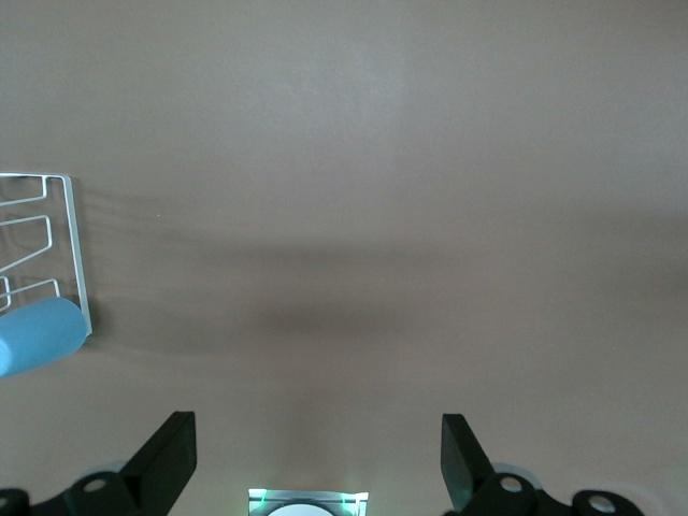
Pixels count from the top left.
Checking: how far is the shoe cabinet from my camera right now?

The camera can't see the shoe cabinet from here.

Find the depth of the spot at pixel (274, 329).

Roughly 61.3 centimetres from the viewpoint.

Where in the image can you see a rack?

(73, 247)

From this vantage point, how far off is the spot at pixel (454, 319)?

The camera is 61.9 centimetres from the spot at pixel (454, 319).

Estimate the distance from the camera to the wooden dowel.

I can't spot any wooden dowel.

